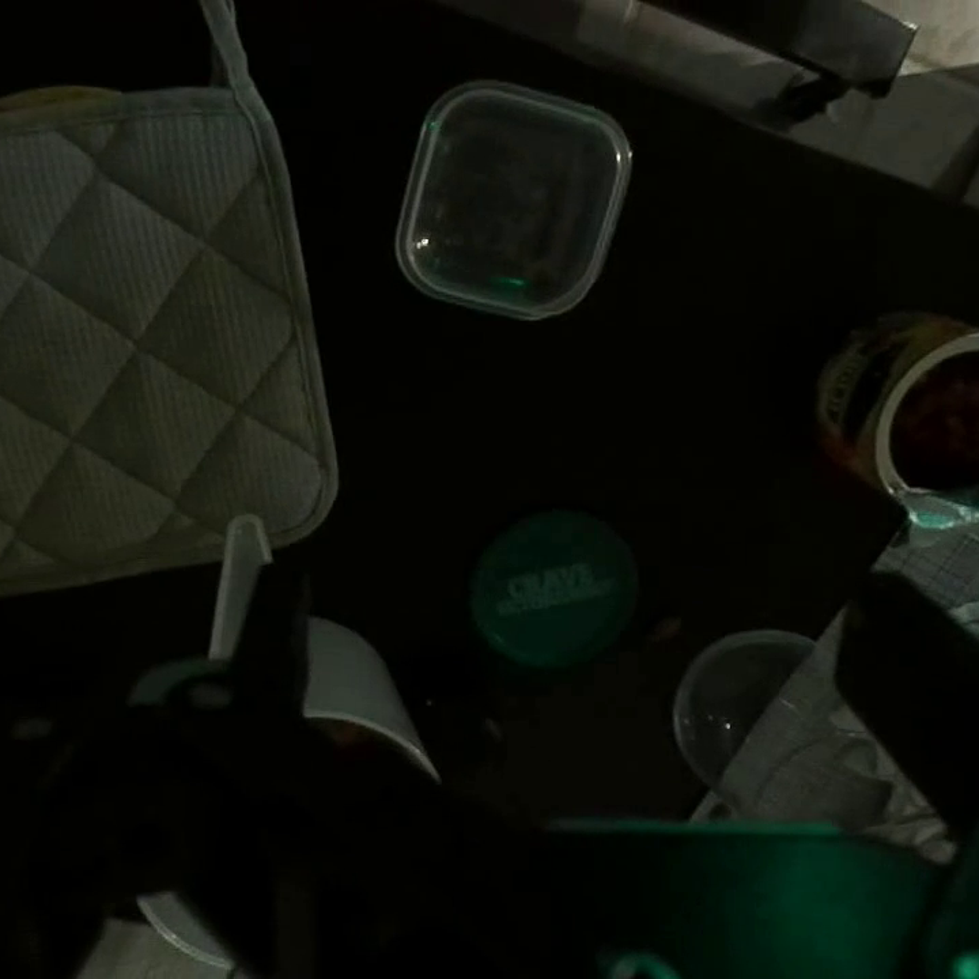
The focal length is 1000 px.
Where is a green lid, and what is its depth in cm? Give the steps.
Position in the image: (555, 579)
Endpoints: (472, 589), (635, 589)
Span in the image = 635 − 472 = 163 px
Actual span ≈ 8.5 cm
Distance from the camera = focal length × actual span ÷ span in the image = 1000 × 8.5 ÷ 163 = 52.1 cm
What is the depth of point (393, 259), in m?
0.448
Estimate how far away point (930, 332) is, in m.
0.441
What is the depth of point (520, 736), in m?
0.540
